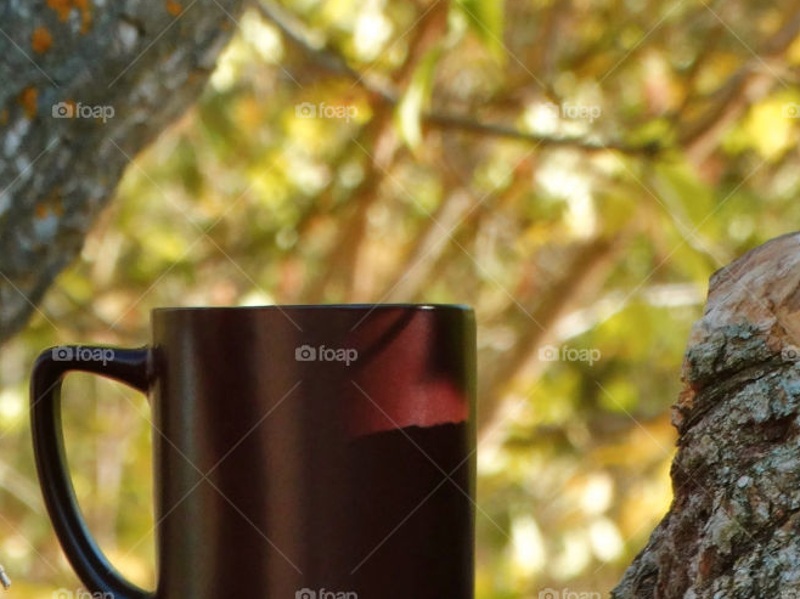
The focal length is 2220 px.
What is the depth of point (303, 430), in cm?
55.8
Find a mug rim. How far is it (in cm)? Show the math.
Position in the image: (286, 310)
Edge pixels: (148, 312), (469, 306)
Size in pixels = sqrt((469 - 148)^2 + (312 - 306)^2) = 321 px
Real size: about 8.2 cm
Distance from the camera = focal length * real size / size in pixels = 2220 * 8.2 / 321 = 56.7 cm
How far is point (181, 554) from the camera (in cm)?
57.5
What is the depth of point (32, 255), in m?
0.793
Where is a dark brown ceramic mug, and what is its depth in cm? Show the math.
Position in the image: (292, 489)
Edge pixels: (40, 355), (469, 585)
Size in pixels = sqrt((469 - 40)^2 + (585 - 355)^2) = 487 px
Real size: about 12.4 cm
Distance from the camera = focal length * real size / size in pixels = 2220 * 12.4 / 487 = 56.5 cm
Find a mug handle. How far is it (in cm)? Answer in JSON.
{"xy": [58, 476], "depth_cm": 58.0}
